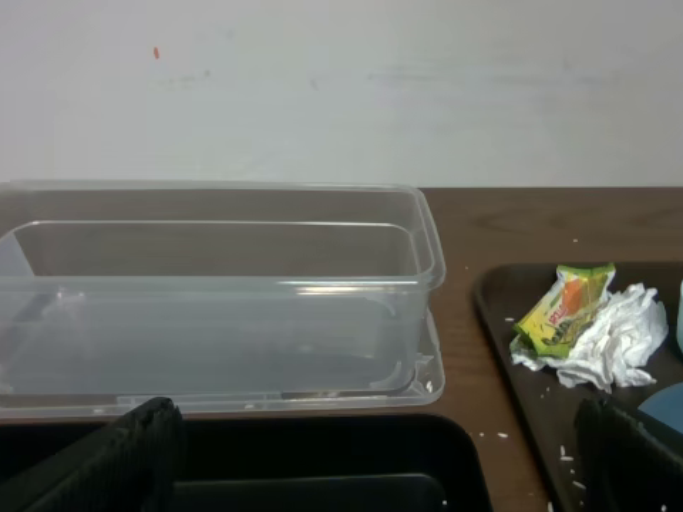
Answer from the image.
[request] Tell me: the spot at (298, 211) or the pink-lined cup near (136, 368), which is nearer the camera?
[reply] not visible
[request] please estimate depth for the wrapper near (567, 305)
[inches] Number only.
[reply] 13.7
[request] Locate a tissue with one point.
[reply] (616, 342)
